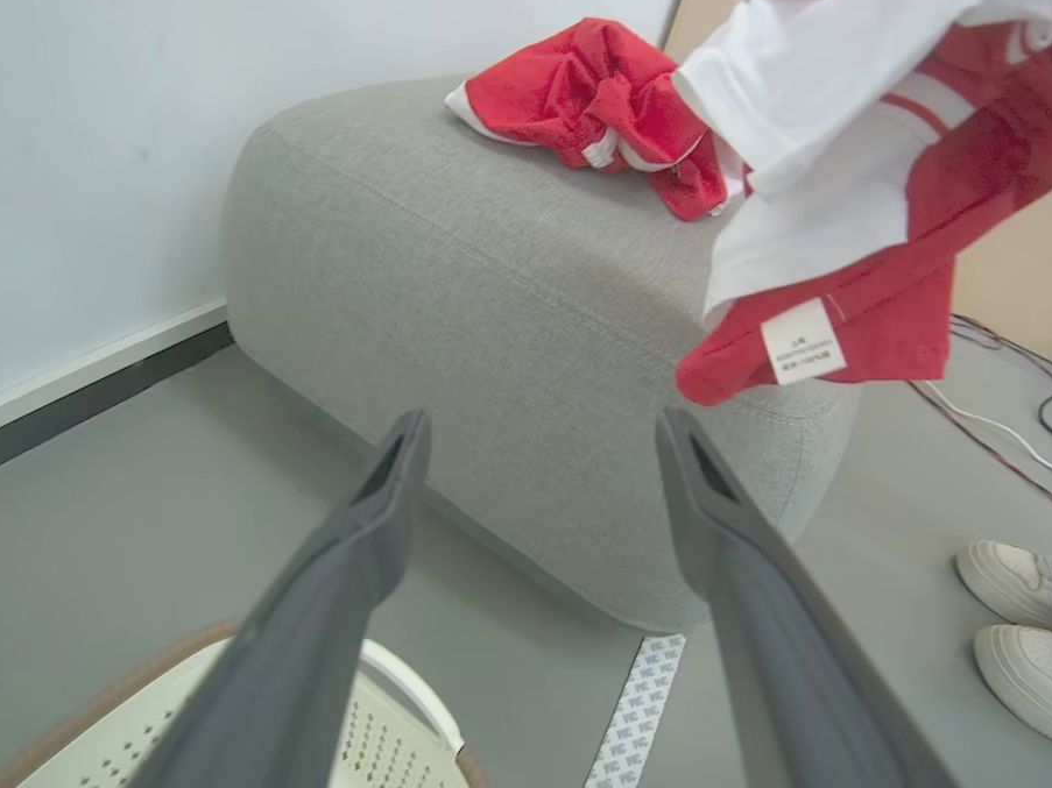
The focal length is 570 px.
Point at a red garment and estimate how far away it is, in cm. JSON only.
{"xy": [578, 98], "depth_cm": 46.3}
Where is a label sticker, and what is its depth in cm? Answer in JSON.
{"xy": [806, 354], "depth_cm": 26.3}
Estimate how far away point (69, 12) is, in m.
0.398
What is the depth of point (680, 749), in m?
0.507
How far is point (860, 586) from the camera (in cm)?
68.3
